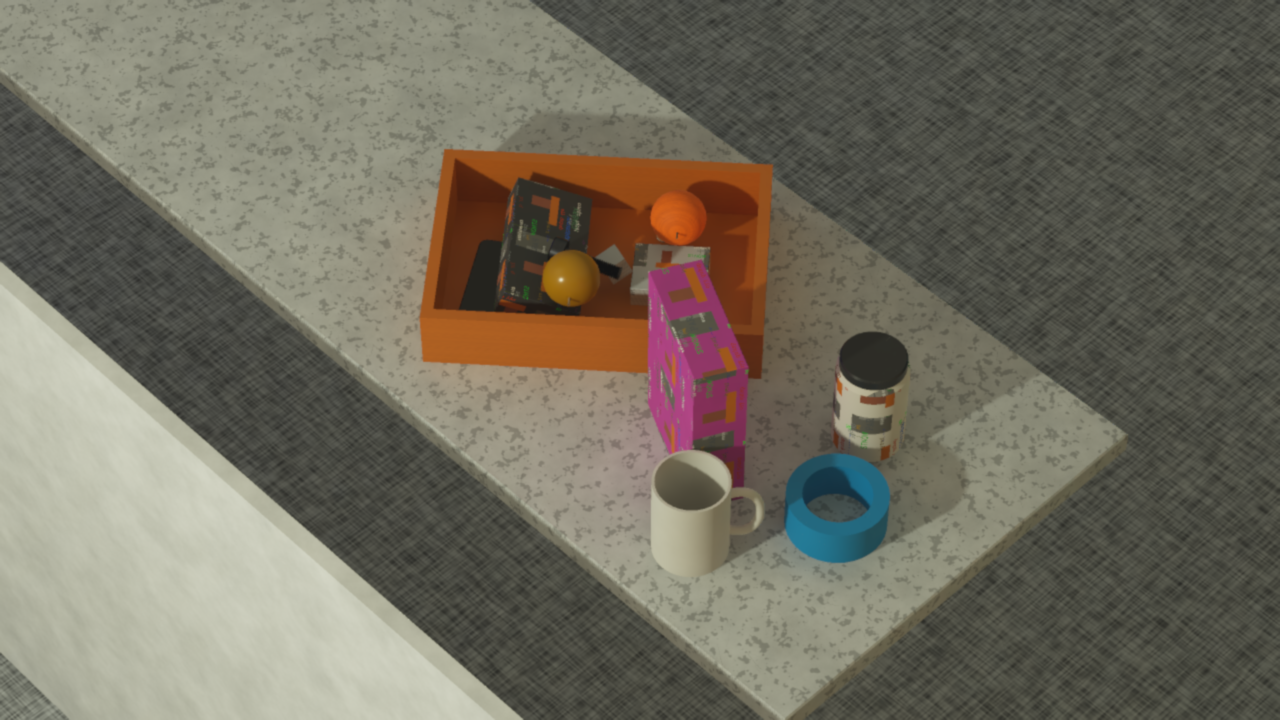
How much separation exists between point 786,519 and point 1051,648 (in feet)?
3.23

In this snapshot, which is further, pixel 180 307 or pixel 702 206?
pixel 180 307

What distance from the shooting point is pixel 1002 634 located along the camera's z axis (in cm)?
439.5

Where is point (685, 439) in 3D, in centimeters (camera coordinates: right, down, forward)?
(4.8, 8.4, 348.0)

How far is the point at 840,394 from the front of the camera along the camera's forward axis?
351.8cm

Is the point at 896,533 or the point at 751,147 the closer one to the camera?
the point at 896,533

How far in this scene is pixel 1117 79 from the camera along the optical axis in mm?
5079

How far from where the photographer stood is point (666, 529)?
3.43 m

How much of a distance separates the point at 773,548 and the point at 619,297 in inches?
15.47

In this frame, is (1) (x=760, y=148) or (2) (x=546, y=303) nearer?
(2) (x=546, y=303)

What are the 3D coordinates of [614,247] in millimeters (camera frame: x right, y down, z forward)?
(-29, -128, 3716)

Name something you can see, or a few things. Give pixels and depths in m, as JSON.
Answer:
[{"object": "cube", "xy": [616, 260], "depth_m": 3.705}]

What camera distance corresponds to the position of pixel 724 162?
377.2 cm

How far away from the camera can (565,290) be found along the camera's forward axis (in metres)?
3.63

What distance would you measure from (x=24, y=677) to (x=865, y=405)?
1407mm

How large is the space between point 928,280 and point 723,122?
439 mm

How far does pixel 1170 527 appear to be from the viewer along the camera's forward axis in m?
4.51

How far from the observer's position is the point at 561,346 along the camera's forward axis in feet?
11.94
